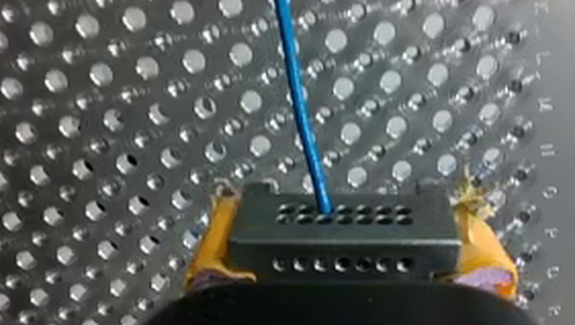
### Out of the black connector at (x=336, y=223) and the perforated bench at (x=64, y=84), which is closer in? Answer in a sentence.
The black connector is in front.

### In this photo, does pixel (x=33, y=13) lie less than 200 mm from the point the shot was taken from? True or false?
False.

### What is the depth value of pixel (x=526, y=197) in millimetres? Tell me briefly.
About 265 mm from the camera.

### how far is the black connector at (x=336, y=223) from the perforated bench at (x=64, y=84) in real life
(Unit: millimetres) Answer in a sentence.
I'd say 194 mm.

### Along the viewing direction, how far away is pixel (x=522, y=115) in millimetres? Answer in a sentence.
Its depth is about 254 mm.

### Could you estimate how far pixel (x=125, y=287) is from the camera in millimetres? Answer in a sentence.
It's about 303 mm away.

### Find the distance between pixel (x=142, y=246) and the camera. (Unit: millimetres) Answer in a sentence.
It's roughly 294 mm from the lens.

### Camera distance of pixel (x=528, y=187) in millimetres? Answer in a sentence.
It's 263 mm away.

